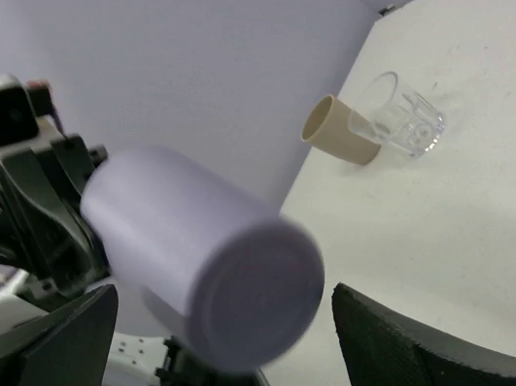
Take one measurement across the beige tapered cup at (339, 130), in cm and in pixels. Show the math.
Real size: about 11.9 cm
Opposite edges: (310, 114), (377, 151)
Size in the image = sqrt((377 - 310)^2 + (151 - 114)^2) = 77 px
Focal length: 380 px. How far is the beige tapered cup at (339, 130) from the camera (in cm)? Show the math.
Depth = focal length * real size / size in the image = 380 * 11.9 / 77 = 58.7 cm
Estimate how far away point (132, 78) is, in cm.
76.7
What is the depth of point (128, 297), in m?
0.861
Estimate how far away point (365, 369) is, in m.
0.114
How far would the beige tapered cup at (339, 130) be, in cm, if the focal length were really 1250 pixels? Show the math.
Depth = focal length * real size / size in the image = 1250 * 11.9 / 77 = 193.2 cm
